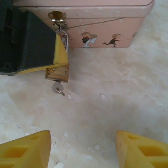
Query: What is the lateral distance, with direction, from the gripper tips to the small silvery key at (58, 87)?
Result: 3.2 cm to the left
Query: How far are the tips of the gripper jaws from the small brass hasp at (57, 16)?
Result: about 14.9 cm
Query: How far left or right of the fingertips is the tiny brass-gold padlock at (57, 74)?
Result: 3.2 cm to the left
